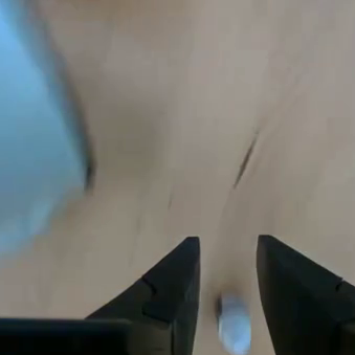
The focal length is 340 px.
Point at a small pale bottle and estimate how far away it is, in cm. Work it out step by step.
Location: (234, 322)
Opposite edges: (217, 322), (250, 322)
Size in pixels = 250 - 217 = 33 px
True size ≈ 2.2 cm
Distance from the camera = focal length * true size / size in pixels = 340 * 2.2 / 33 = 22.7 cm
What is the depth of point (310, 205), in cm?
22.5
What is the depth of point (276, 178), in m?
0.22
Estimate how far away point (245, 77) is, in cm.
22.4
